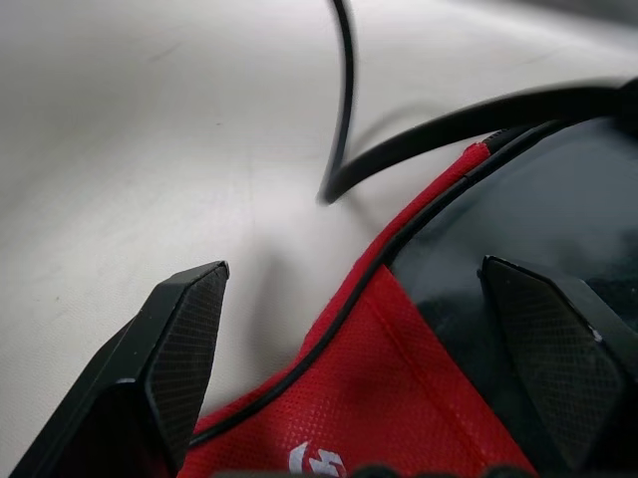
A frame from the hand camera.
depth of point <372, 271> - 10 cm
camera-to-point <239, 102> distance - 16 cm
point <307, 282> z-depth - 12 cm
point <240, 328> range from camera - 12 cm
